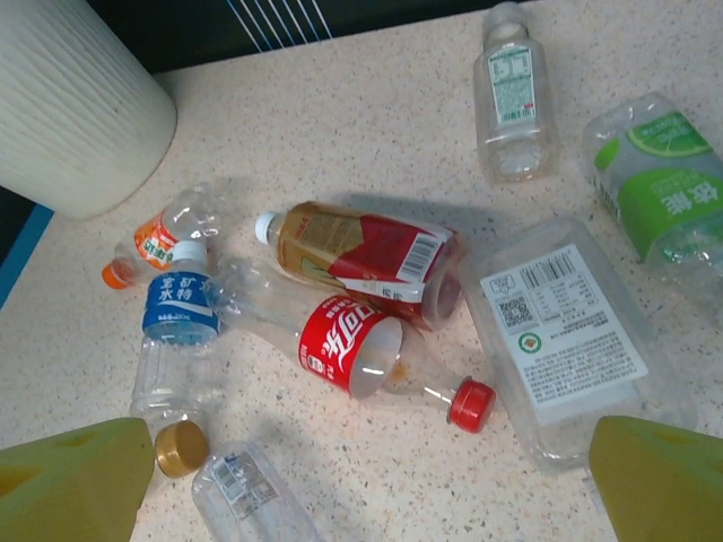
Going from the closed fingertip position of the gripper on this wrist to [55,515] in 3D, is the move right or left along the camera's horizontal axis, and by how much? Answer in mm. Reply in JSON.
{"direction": "left", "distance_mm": 48}

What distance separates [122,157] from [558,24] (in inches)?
19.38

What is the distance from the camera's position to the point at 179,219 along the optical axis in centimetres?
41.3

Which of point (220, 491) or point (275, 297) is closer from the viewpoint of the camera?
point (220, 491)

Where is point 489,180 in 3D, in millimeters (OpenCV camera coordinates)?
(103, -78, 360)

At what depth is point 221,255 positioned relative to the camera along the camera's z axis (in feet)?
1.469

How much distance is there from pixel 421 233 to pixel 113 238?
41.9 centimetres

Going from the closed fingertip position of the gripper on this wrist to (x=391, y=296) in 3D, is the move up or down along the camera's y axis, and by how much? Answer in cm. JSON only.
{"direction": "up", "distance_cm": 2.1}

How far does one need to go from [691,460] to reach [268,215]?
352 millimetres

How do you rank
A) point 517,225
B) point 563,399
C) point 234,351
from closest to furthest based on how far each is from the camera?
point 563,399
point 517,225
point 234,351

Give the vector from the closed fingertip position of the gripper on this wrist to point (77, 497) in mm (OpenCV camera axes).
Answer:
(-48, 2, -22)

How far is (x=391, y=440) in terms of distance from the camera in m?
0.309

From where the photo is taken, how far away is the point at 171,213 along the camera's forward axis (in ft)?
1.369

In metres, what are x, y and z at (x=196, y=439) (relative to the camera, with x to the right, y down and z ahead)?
(-0.131, 0.129, 0.344)

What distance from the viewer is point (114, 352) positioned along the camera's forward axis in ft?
1.481

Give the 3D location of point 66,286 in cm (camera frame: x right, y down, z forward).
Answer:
(-36.1, 1.3, 53.2)

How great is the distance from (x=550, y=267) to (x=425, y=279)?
0.075 meters

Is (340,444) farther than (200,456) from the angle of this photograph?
No

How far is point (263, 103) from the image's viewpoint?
1.752 feet

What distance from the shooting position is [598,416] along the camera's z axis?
0.224m

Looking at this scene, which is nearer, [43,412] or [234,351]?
[234,351]

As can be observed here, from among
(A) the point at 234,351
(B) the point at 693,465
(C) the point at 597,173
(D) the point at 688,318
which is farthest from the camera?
(A) the point at 234,351

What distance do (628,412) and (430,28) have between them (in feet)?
1.396

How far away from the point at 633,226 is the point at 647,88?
151 mm

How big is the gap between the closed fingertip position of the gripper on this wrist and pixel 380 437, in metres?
0.234

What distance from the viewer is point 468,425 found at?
258 millimetres

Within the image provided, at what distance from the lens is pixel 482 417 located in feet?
0.840
